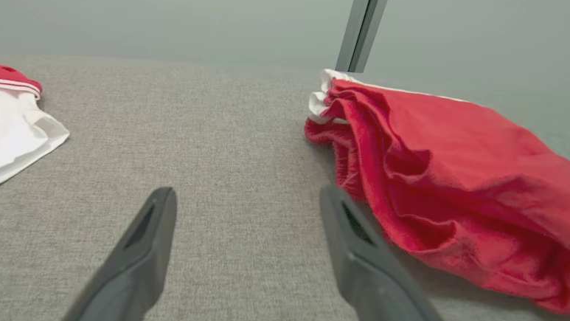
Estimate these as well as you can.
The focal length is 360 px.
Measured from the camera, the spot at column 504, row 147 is 20 centimetres away.
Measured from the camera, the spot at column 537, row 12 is 70 centimetres away.
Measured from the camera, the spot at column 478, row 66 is 76 centimetres away.
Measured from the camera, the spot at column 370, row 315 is 8 centimetres away.
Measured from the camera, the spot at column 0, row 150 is 19 centimetres away.
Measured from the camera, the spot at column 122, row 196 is 20 centimetres away.
